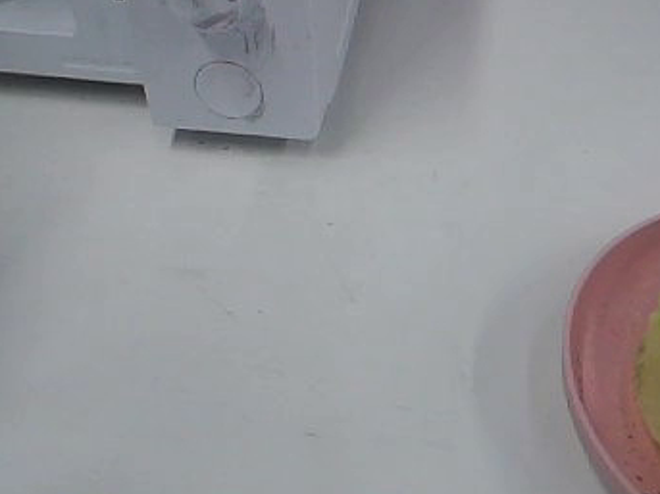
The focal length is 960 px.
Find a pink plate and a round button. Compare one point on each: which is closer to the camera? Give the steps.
Pink plate: at (616, 293), depth ≈ 45.3 cm
Round button: at (228, 87), depth ≈ 50.1 cm
Compare the depths: 45.3 < 50.1
Closer to the camera: pink plate
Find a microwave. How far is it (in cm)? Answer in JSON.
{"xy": [214, 4], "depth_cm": 44.5}
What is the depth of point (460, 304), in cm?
47.3
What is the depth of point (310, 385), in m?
0.44
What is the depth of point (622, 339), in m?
0.44
